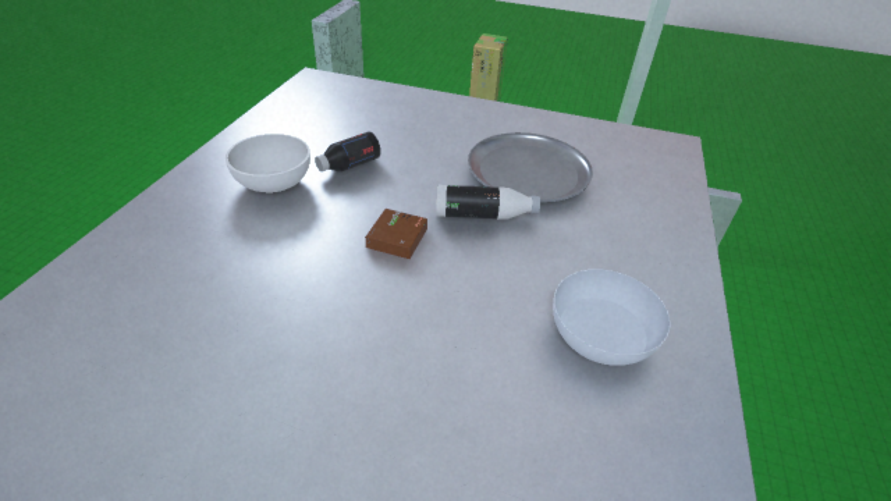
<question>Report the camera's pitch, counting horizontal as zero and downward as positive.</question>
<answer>42°</answer>
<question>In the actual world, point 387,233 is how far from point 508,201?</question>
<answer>8 inches</answer>
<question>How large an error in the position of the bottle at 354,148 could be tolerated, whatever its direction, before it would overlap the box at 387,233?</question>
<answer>6 inches</answer>
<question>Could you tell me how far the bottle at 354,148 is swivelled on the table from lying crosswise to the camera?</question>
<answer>40°</answer>
